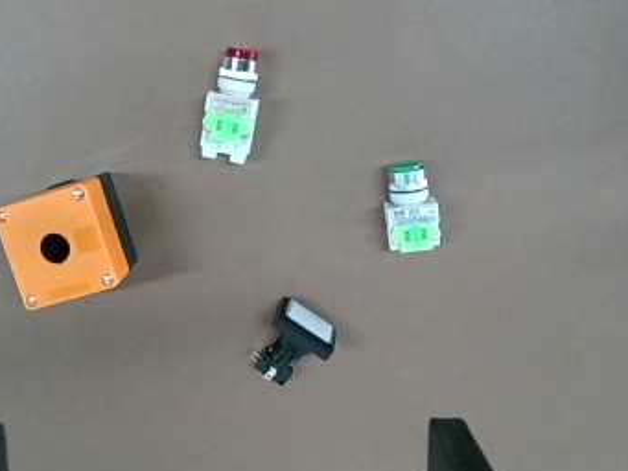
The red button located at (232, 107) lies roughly 14 in from the fingertips.
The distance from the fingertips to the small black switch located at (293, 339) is 15 in.
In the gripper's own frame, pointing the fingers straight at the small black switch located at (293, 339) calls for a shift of 1 in to the right and 4 in down.
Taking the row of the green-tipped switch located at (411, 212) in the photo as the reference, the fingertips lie below it.
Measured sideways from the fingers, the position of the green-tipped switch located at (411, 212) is 4 in to the right.
